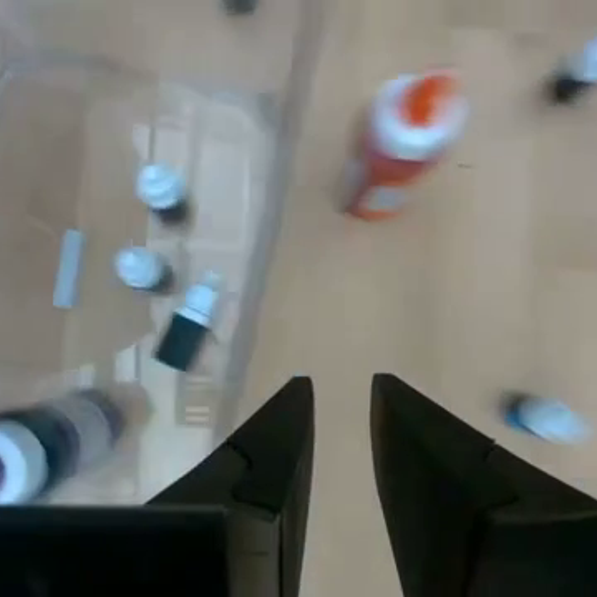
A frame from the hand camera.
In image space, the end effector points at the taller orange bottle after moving up.
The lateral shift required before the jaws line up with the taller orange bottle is 3.2 cm to the right.
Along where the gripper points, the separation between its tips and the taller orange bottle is 10.0 cm.
